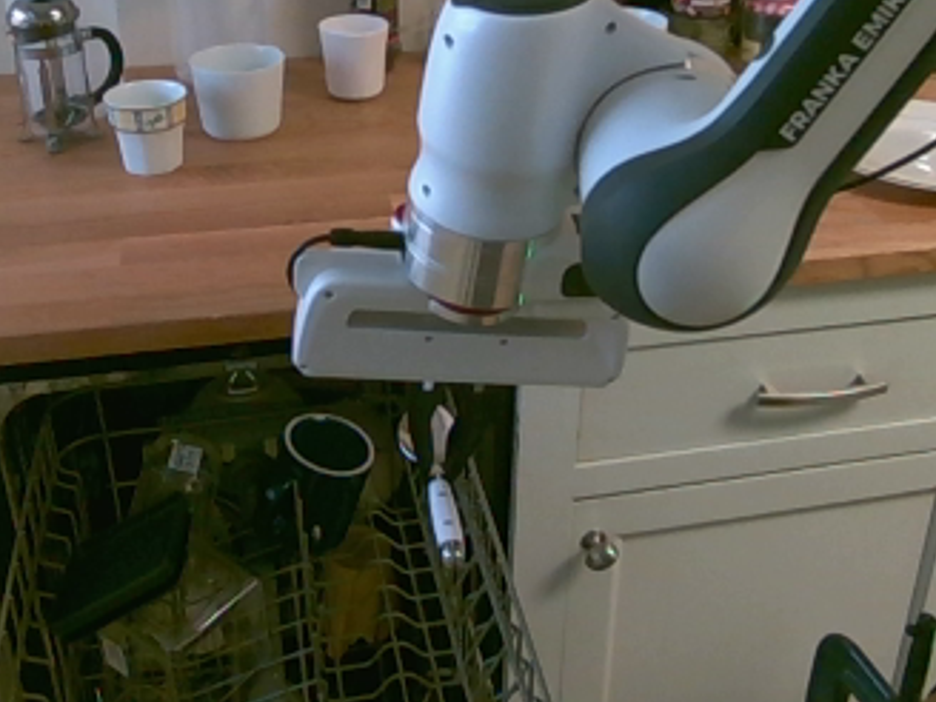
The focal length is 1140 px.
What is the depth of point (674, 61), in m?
0.581
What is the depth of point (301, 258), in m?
0.653
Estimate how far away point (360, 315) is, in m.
0.663
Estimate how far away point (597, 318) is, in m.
0.667
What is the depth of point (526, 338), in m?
0.676
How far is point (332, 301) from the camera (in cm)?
65.2
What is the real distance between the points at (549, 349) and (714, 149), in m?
0.225
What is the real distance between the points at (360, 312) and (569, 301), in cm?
12.0
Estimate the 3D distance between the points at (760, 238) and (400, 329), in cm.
23.8
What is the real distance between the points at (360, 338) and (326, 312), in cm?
2.8
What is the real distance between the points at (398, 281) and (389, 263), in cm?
1.3
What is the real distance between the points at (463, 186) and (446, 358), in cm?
13.4
